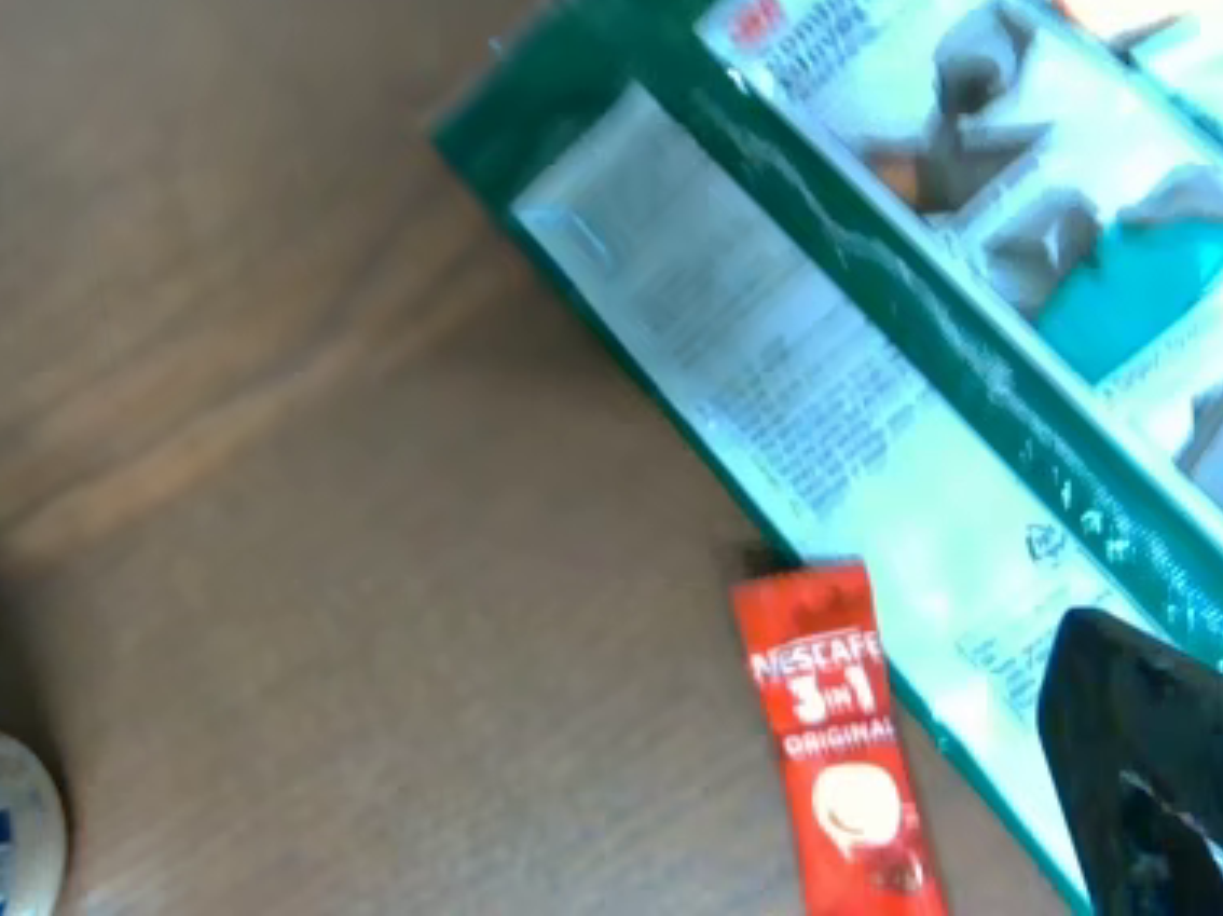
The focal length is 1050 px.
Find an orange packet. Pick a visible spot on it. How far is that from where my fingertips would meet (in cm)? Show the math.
Where the fingertips would meet: pixel (489, 714), depth ≈ 9.5 cm
Orange packet: pixel (807, 610), depth ≈ 24.3 cm
Ahead = object depth - fingertip depth = 24.3 - 9.5 = 14.8 cm
Right of the fingertips ≈ 7.3 cm
Down from the fingertips ≈ 3.0 cm
Total distance = √(ahead² + right² + down²) = √(14.8² + 7.3² + 3.0²) = 16.8 cm
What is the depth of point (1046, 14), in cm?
24.6
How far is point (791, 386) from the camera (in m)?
0.258
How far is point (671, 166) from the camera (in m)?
0.278
